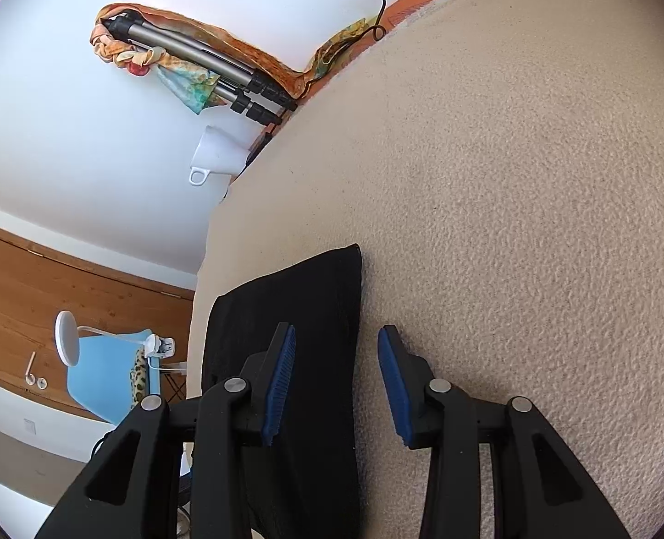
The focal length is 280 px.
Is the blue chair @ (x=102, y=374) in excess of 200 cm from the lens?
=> No
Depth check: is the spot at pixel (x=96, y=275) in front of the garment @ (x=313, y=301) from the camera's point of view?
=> No
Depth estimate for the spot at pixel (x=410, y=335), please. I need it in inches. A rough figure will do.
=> 4 in
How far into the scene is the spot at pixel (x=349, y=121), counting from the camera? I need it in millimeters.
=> 194 mm
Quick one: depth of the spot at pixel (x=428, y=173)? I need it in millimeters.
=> 122 mm
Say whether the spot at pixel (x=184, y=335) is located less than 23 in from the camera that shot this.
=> No
